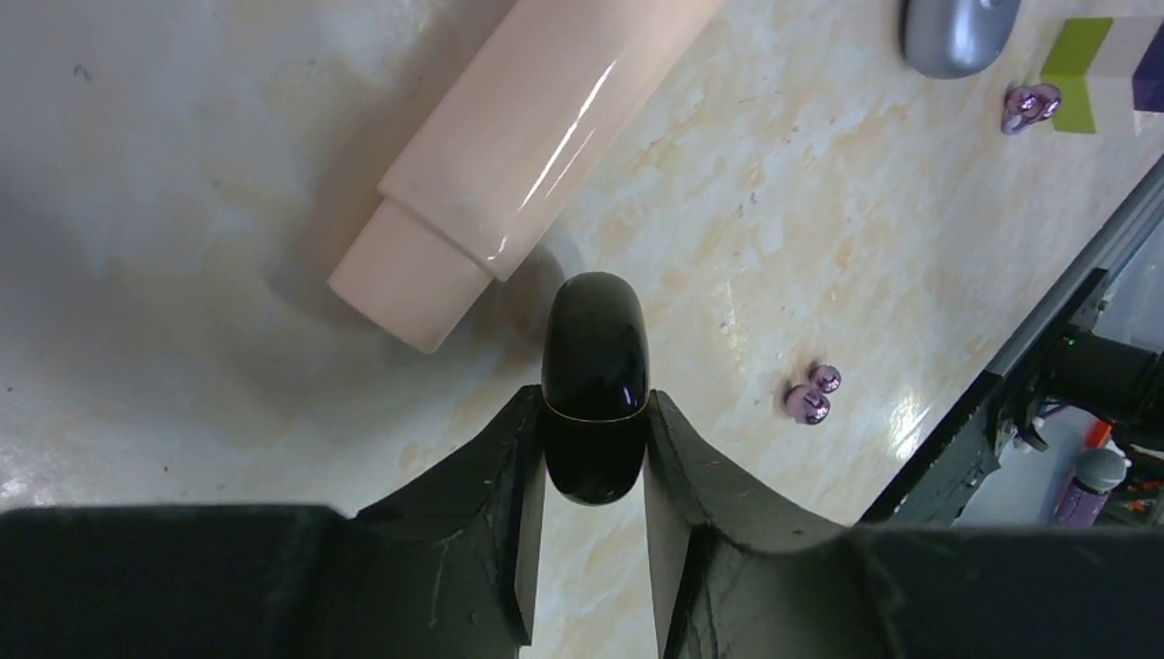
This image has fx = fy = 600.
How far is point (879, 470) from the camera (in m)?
0.368
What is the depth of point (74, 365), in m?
0.102
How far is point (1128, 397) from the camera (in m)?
0.452
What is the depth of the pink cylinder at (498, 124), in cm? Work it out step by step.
Actual span ≈ 3.1 cm
Edge pixels: (451, 88), (577, 185)
Apparent span = sqrt((577 - 451)^2 + (185 - 88)^2) = 159 px
Depth = focal length * actual span / apparent span = 600 * 3.1 / 159 = 11.7 cm
